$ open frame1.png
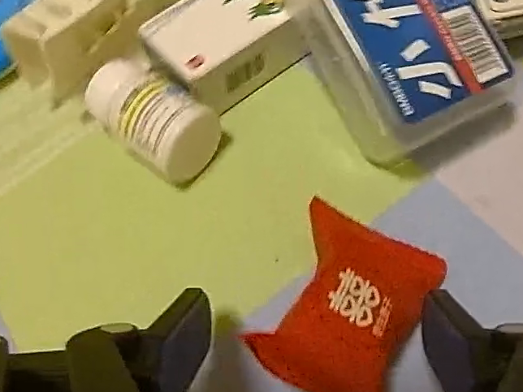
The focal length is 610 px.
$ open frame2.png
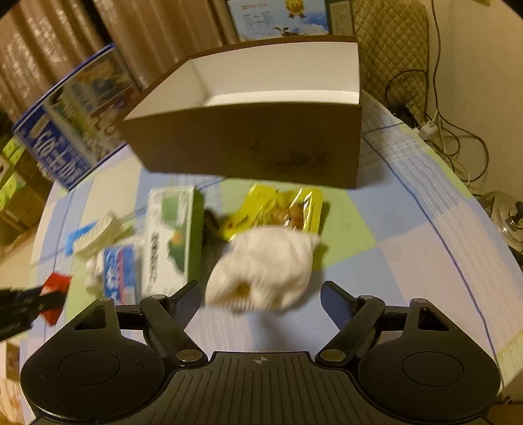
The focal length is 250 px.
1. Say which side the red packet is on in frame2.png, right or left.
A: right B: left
B
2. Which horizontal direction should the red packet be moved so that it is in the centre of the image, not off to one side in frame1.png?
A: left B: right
A
